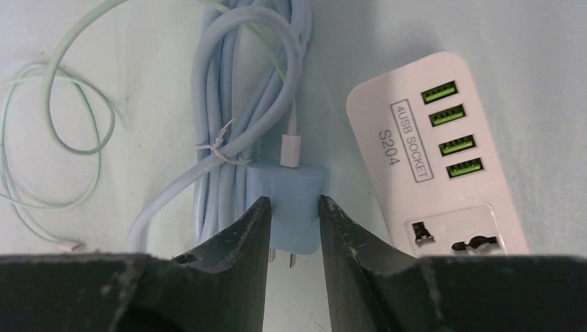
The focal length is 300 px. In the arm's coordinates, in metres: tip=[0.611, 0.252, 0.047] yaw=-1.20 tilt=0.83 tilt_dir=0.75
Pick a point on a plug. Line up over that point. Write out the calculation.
Plug: pixel (288, 181)
Spot straight below the gripper: (294, 201)
Gap right in the picture ≈ -0.001 m
Gap up in the picture ≈ 0.011 m
Picture right, in the arm's axes = (cos(yaw), sin(yaw)) = (cos(-1.20), sin(-1.20)) = (0.362, -0.932)
Picture up, in the arm's axes = (-sin(yaw), cos(yaw)) = (0.932, 0.362)
Move = gap right × picture right + gap up × picture up = -0.001 × (0.362, -0.932) + 0.011 × (0.932, 0.362) = (0.010, 0.005) m
Goal = tip + move = (0.611, 0.252) + (0.010, 0.005) = (0.621, 0.257) m
Distance to move = √(0.010² + 0.005²) = 0.011 m
Lined up to begin with (within 0.02 m)? 0.011 < 0.02, so yes
